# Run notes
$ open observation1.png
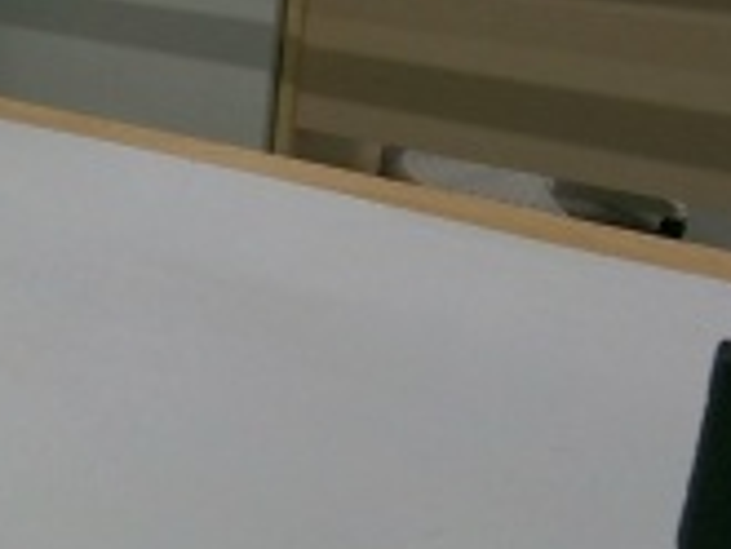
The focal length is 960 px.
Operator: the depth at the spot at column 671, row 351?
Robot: 0.375 meters
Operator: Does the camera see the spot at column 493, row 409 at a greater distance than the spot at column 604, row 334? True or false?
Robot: false
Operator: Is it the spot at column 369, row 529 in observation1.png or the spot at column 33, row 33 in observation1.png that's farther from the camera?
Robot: the spot at column 33, row 33 in observation1.png
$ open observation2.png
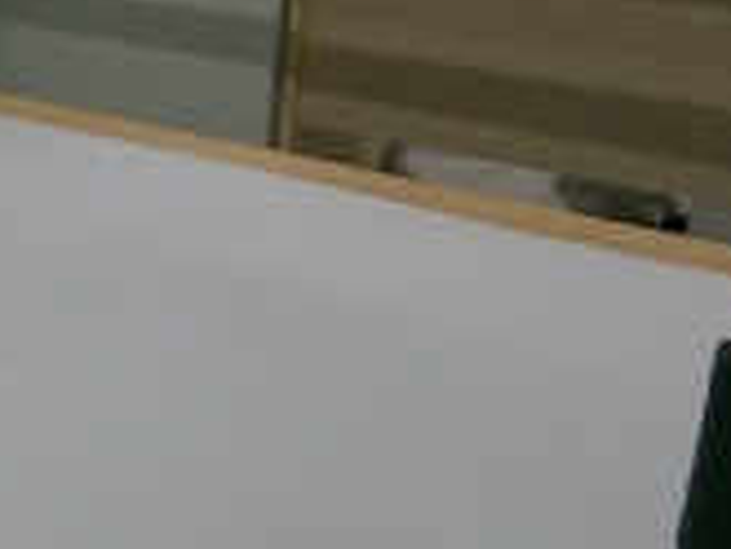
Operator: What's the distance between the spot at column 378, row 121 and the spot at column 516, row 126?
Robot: 0.209 meters
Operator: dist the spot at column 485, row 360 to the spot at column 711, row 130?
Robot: 1.197 meters
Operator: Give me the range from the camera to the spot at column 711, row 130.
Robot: 1.447 meters
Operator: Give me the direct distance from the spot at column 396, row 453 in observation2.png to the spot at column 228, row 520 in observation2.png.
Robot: 0.061 meters
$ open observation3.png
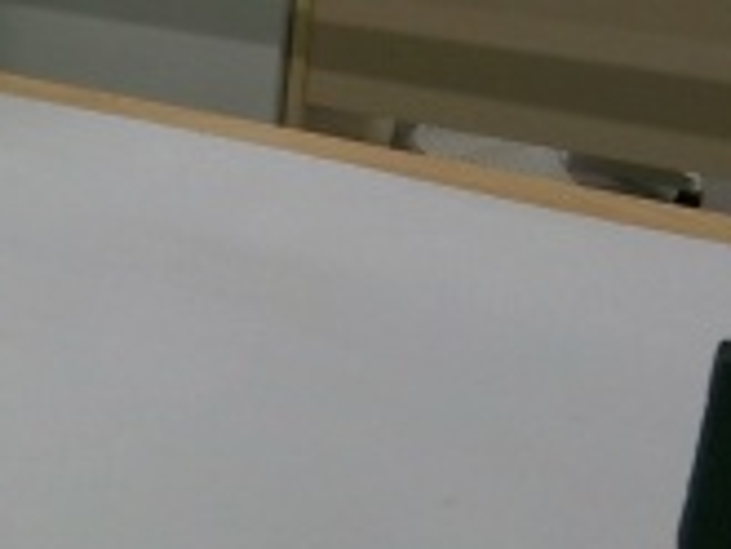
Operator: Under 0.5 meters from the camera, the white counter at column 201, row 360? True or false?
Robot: true
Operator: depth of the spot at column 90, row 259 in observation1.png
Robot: 0.381 meters
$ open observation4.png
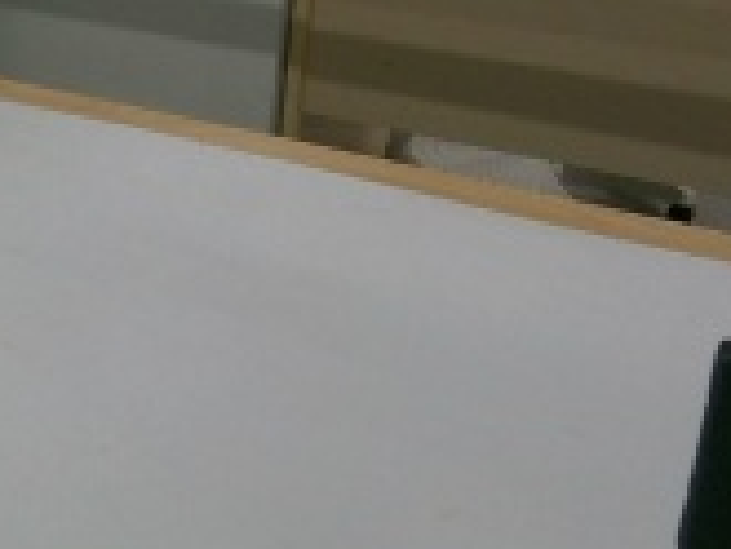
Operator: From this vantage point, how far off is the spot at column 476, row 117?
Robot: 1.543 meters
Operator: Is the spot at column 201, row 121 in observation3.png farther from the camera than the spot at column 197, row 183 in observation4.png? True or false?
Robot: true
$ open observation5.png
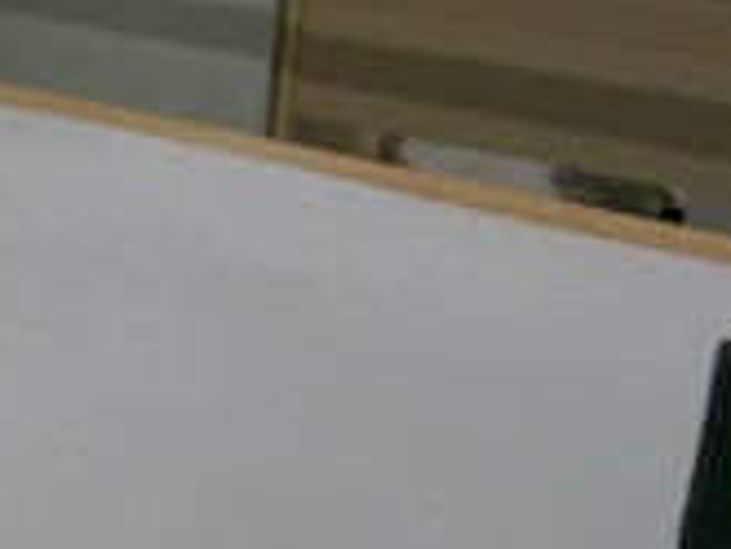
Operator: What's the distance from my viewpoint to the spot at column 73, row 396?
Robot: 0.281 meters
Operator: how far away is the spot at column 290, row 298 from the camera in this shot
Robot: 0.361 meters
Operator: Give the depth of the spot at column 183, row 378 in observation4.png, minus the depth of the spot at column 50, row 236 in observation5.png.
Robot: -0.083 meters
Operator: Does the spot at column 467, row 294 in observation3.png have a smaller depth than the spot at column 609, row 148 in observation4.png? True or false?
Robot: true
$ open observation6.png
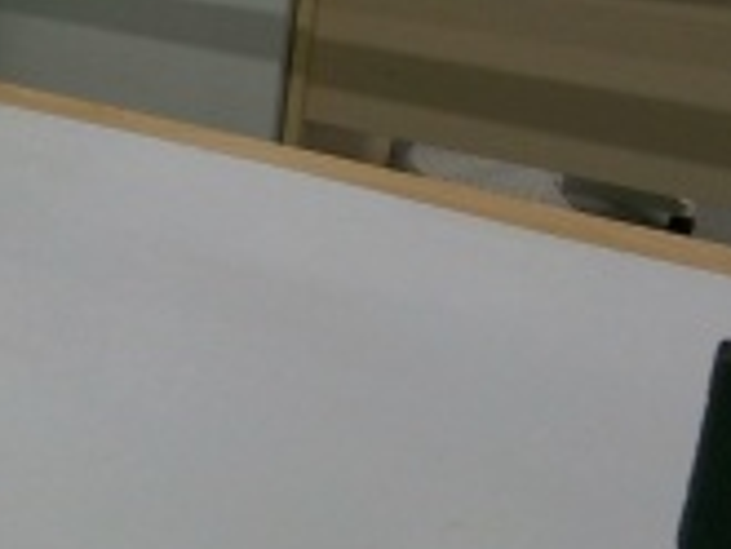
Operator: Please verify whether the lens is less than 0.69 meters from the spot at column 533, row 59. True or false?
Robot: false
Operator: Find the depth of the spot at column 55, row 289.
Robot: 0.341 meters
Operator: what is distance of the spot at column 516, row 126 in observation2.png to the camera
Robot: 1.524 meters
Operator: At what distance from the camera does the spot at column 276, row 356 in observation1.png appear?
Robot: 0.331 meters
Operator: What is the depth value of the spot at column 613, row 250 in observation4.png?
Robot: 0.439 meters
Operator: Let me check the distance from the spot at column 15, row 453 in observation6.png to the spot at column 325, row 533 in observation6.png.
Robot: 0.087 meters
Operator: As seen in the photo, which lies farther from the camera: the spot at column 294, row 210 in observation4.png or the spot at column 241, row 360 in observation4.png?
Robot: the spot at column 294, row 210 in observation4.png
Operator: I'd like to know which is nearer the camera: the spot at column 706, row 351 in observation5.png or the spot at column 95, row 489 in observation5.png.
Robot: the spot at column 95, row 489 in observation5.png
